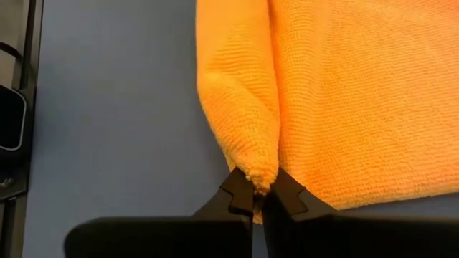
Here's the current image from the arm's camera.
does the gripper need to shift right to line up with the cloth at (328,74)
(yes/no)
Yes
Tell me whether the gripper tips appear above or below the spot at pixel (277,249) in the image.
Above
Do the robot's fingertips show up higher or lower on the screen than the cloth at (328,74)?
Lower
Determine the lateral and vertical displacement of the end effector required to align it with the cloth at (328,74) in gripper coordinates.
46 millimeters to the right, then 39 millimeters up
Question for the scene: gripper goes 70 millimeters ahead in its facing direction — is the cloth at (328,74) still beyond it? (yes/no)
No
